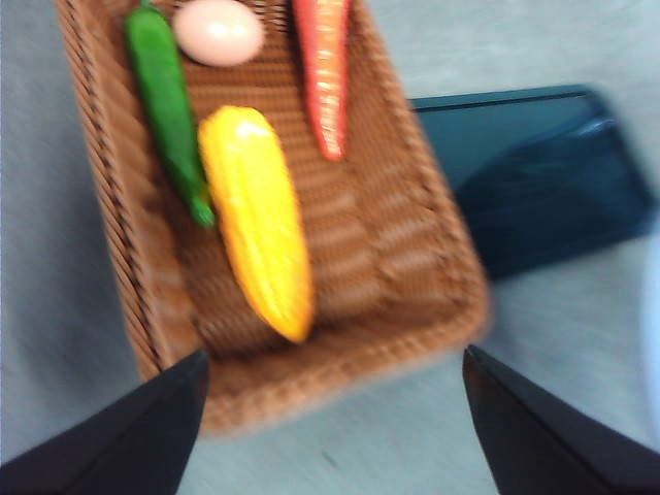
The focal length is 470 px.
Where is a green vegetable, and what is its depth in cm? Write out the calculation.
Location: (150, 36)
Endpoints: (148, 120), (190, 109)
Size in the image = sqrt((190 - 148)^2 + (120 - 109)^2) = 43 px
Real size: about 2.6 cm
Distance = focal length * real size / size in the image = 470 * 2.6 / 43 = 28.4 cm
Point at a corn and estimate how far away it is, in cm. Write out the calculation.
Location: (251, 186)
Endpoints: (229, 106), (293, 340)
Size in the image = sqrt((293 - 229)^2 + (340 - 106)^2) = 243 px
Real size: about 14.3 cm
Distance = focal length * real size / size in the image = 470 * 14.3 / 243 = 27.7 cm
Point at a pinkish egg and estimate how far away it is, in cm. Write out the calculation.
Location: (219, 33)
Endpoints: (175, 33), (263, 33)
Size in the image = 263 - 175 = 88 px
Real size: about 6.0 cm
Distance = focal length * real size / size in the image = 470 * 6.0 / 88 = 32.0 cm
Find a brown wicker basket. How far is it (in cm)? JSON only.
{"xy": [399, 284], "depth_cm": 31.9}
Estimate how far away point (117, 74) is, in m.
0.283
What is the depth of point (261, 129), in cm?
28.1
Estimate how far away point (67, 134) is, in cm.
30.9
